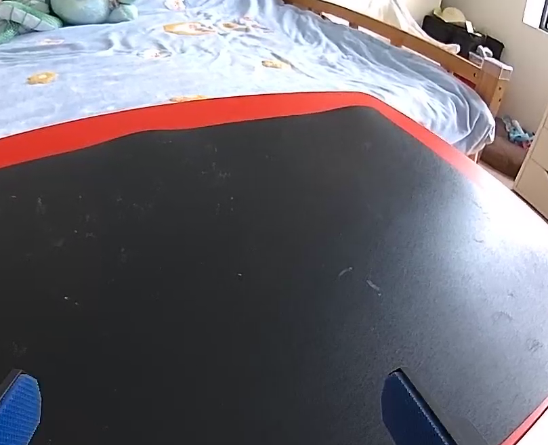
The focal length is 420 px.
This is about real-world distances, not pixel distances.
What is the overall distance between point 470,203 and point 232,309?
0.32 m

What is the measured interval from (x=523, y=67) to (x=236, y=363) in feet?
7.48

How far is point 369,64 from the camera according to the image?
1060mm

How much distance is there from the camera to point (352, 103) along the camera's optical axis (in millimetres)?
621

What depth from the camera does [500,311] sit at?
0.32 metres

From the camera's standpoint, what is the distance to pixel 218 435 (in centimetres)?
20.9

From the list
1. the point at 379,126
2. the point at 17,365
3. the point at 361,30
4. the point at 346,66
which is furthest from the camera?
the point at 361,30

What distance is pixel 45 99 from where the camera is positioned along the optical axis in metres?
0.66

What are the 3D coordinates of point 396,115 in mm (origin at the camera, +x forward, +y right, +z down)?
(614, 192, -166)

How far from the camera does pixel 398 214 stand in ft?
1.32

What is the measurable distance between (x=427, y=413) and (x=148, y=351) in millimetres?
198

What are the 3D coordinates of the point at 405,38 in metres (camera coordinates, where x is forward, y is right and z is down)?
(1.138, 0.411, -0.556)

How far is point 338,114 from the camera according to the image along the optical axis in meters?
0.57

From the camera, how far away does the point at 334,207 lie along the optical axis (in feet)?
1.30

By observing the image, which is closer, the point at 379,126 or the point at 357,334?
the point at 357,334

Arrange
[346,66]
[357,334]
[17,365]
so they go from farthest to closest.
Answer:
[346,66] > [357,334] > [17,365]

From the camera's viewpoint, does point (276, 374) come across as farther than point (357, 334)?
No

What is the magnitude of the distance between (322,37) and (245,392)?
3.924ft

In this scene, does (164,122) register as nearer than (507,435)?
No

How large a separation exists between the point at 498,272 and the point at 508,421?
0.16 metres

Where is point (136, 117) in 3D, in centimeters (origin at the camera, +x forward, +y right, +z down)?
(49.1, -16.8, -13.4)

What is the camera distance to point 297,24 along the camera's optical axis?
4.290ft

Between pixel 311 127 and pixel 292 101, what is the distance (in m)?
0.09
